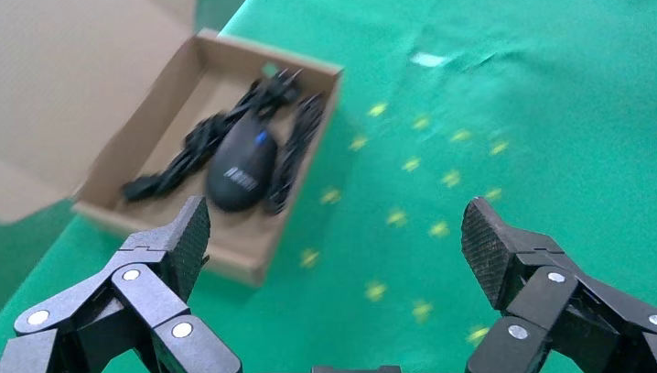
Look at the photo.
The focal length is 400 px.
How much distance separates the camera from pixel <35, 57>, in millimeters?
Around 348 millimeters.
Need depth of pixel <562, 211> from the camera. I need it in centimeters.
41.0 centimeters from the camera.
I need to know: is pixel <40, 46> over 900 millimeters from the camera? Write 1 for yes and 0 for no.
0
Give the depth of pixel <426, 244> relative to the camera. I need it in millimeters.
It's roughly 391 millimeters from the lens.
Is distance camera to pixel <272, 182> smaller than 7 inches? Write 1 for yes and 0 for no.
0
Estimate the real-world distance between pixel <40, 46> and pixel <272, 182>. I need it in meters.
About 0.247 meters apart.
